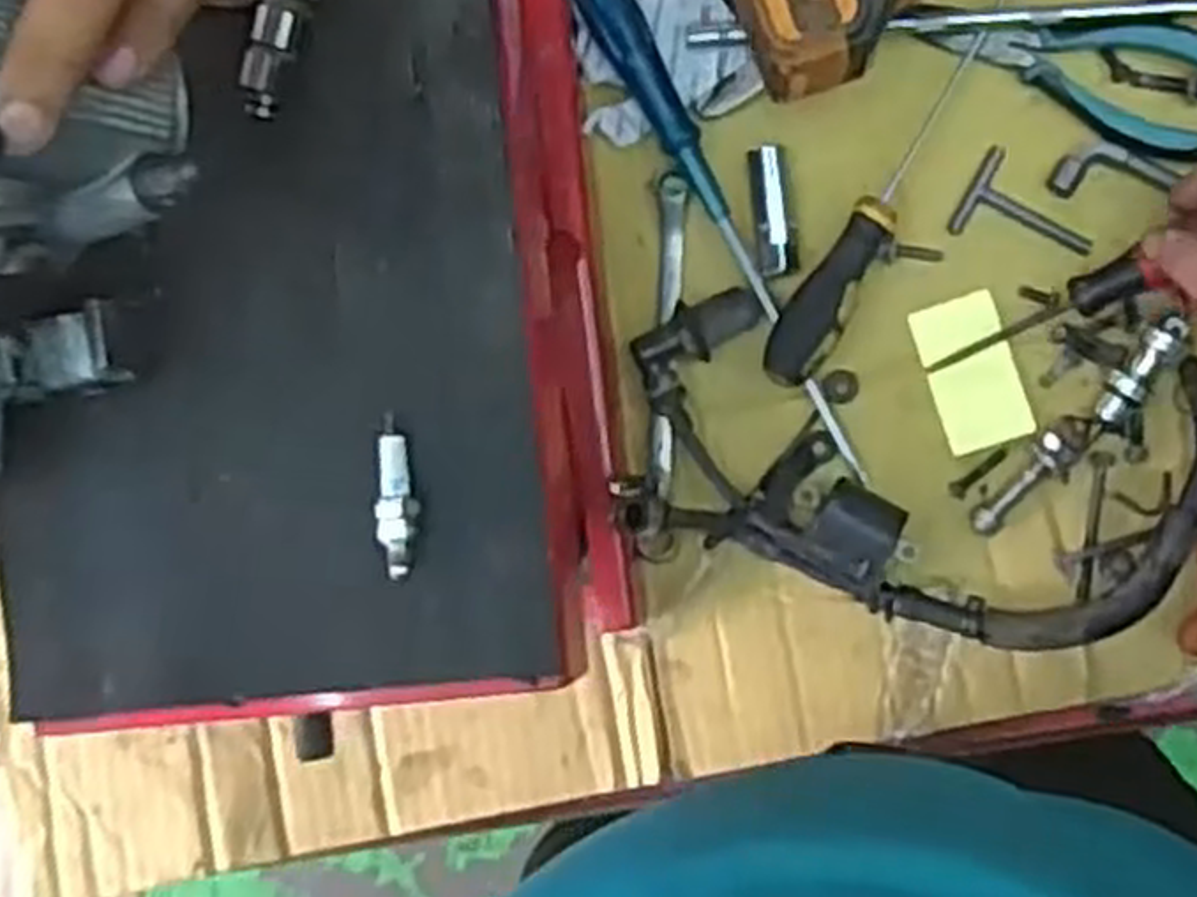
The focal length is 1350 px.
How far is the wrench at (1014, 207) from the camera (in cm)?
65.9
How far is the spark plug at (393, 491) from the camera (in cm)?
51.0
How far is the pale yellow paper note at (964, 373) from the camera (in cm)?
66.2
